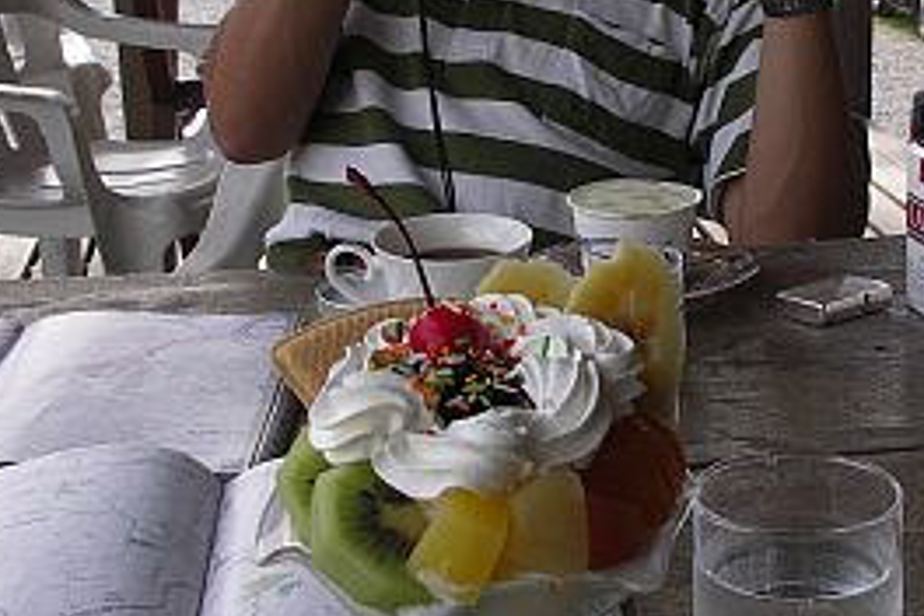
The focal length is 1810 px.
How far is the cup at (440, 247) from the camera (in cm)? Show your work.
Opposite edges: (323, 266), (529, 250)
True size ≈ 11.1 cm
Size in the image = √((529 - 323)² + (266 - 250)²) = 207 px
Distance = focal length × true size / size in the image = 1810 × 11.1 / 207 = 97.1 cm
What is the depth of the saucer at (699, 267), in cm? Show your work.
Opposite edges: (554, 263), (754, 259)
True size ≈ 12.4 cm
Size in the image = √((754 - 554)² + (263 - 259)²) = 200 px
Distance = focal length × true size / size in the image = 1810 × 12.4 / 200 = 112.2 cm
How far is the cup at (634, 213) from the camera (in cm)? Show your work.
Opposite edges: (569, 211), (700, 205)
True size ≈ 8.1 cm
Size in the image = √((700 - 569)² + (211 - 205)²) = 131 px
Distance = focal length × true size / size in the image = 1810 × 8.1 / 131 = 111.9 cm
